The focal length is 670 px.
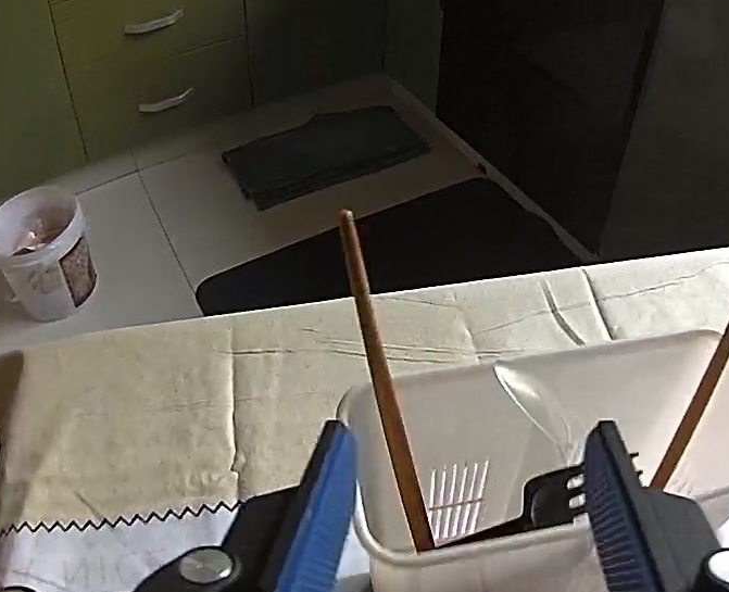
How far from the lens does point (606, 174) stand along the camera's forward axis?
4.019 feet

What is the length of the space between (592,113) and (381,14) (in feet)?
2.656

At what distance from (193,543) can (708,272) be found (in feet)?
1.312

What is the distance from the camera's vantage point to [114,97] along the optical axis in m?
1.530

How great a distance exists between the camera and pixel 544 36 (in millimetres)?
1207

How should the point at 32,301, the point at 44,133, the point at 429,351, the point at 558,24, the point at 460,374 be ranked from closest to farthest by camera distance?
the point at 460,374 → the point at 429,351 → the point at 558,24 → the point at 32,301 → the point at 44,133

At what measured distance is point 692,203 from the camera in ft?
3.431

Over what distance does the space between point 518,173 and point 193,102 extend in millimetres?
852

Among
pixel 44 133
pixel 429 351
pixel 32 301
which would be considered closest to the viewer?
pixel 429 351

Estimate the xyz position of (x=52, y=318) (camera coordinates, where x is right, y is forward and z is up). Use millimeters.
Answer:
(-700, 1380, -54)

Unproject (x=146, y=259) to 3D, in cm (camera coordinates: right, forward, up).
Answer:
(-51.3, 150.7, 8.3)

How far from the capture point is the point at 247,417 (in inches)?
15.26

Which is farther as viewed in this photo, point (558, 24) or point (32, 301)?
point (32, 301)

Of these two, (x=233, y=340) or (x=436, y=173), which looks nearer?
(x=233, y=340)

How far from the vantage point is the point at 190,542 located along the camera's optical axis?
0.334 m

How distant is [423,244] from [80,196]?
925mm

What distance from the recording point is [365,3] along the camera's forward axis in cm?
169.1

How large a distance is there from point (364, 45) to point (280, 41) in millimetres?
258

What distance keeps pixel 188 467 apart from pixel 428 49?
57.94 inches

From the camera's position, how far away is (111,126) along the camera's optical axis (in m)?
1.586

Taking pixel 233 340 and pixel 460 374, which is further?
pixel 233 340

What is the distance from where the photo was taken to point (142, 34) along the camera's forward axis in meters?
1.449

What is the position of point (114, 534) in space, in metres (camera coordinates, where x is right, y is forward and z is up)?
(-0.141, 0.336, -0.130)
